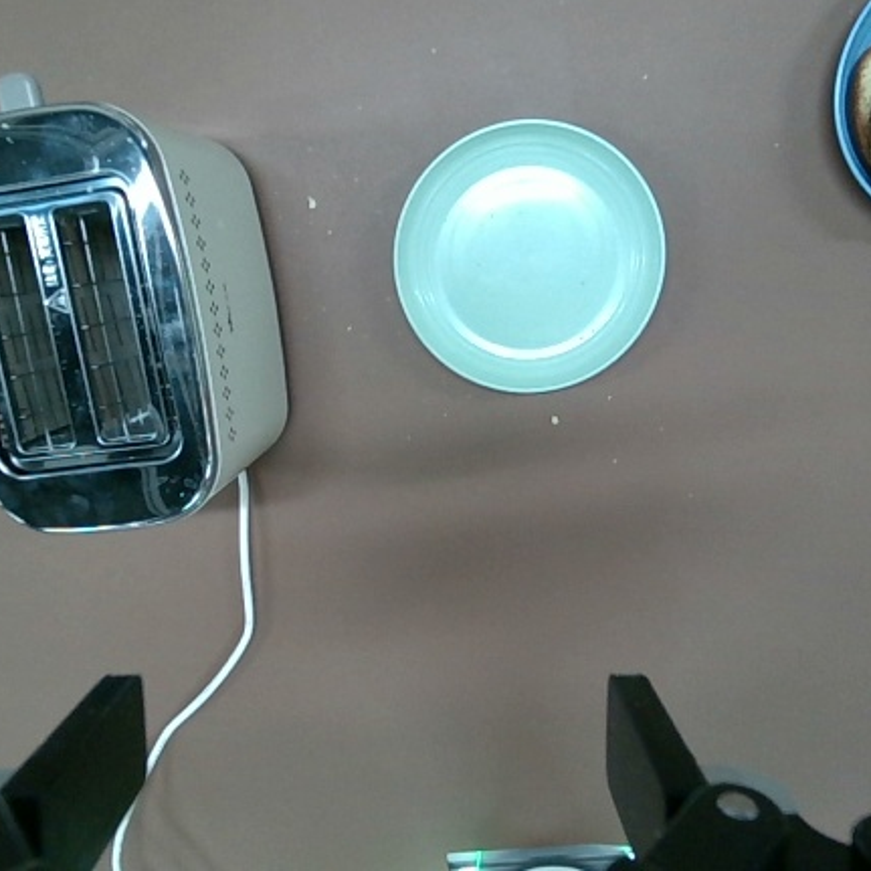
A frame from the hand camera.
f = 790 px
Suppose you drive the end effector forward by 30 inches. Would you still come up short of the toaster at (100, 326)?
No
Which horizontal and vertical shift centers the end effector on the toaster at (100, 326)?
Left: 7.3 inches / up: 3.0 inches
